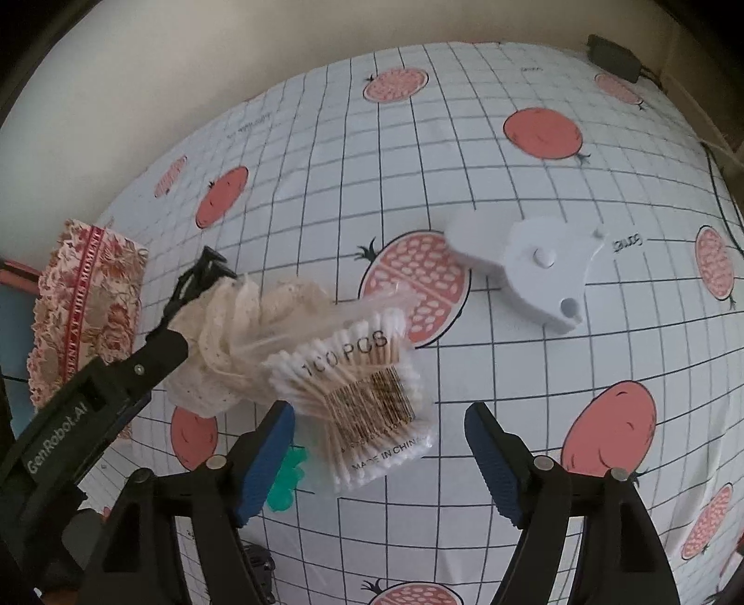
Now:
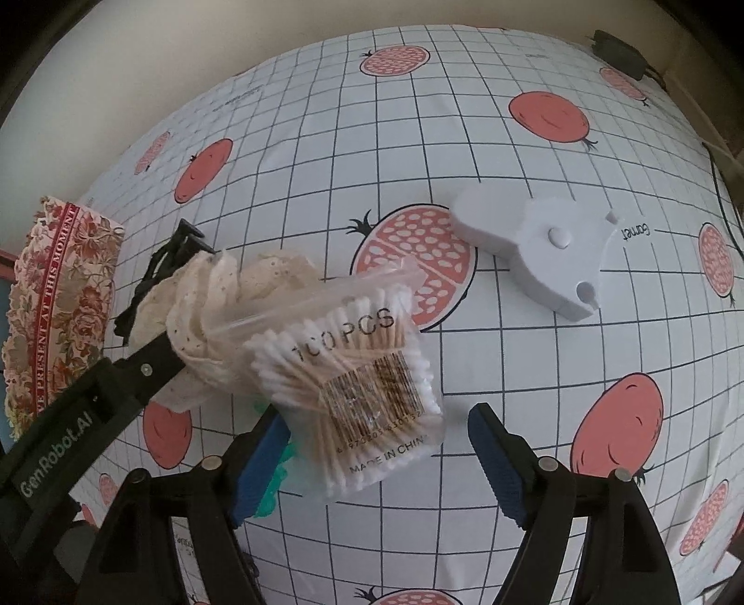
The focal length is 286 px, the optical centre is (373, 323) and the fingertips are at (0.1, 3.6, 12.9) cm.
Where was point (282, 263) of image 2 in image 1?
[297, 289]
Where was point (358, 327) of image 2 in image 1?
[357, 347]
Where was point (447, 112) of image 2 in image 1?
[444, 137]
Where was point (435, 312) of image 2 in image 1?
[432, 330]
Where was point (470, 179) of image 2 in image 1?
[465, 204]
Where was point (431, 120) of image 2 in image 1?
[430, 147]
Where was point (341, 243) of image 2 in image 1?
[350, 268]
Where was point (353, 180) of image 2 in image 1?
[360, 209]
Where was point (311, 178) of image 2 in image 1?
[322, 206]
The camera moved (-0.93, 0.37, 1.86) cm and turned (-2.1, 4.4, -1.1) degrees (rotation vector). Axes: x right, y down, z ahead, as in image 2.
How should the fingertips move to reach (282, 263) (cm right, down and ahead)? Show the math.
In image 1: (297, 289)
Lens distortion: too large to triangulate
Depth ≈ 14.0 cm
Right of the camera ≈ -4.7 cm
Down from the camera ≈ -3.1 cm
From the fingertips = (right, down, depth) − fingertips = (-4.7, -3.1, 14.0) − (0.1, 3.6, 12.9) = (-4.8, -6.7, 1.1) cm
Between the fingers? no
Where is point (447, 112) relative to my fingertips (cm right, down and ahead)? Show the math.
In image 1: (444, 137)
Lens distortion: too large to triangulate
Depth ≈ 15.0 cm
Right of the camera ≈ 5.0 cm
Down from the camera ≈ -14.3 cm
From the fingertips = (right, down, depth) − fingertips = (5.0, -14.3, 15.0) − (0.1, 3.6, 12.9) = (4.9, -17.9, 2.1) cm
Between the fingers? no
